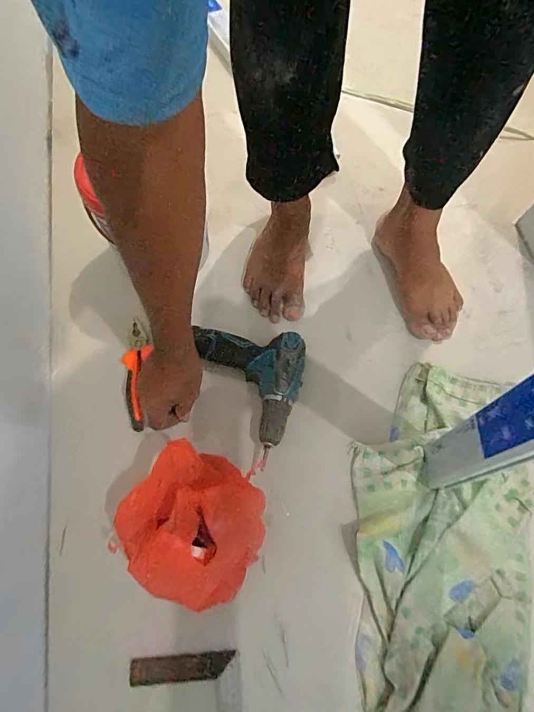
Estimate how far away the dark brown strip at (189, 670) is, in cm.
50.9
